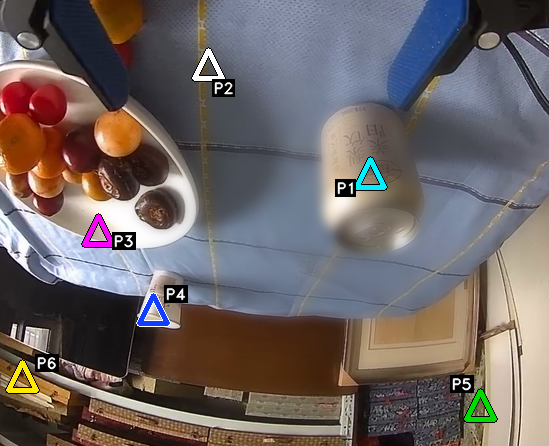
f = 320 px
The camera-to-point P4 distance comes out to 463 mm.
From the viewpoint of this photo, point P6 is 988 mm away.
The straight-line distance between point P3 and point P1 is 324 mm.
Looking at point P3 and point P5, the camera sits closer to point P3.
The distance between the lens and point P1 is 170 mm.
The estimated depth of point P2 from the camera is 190 mm.
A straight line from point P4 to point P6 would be 1239 mm long.
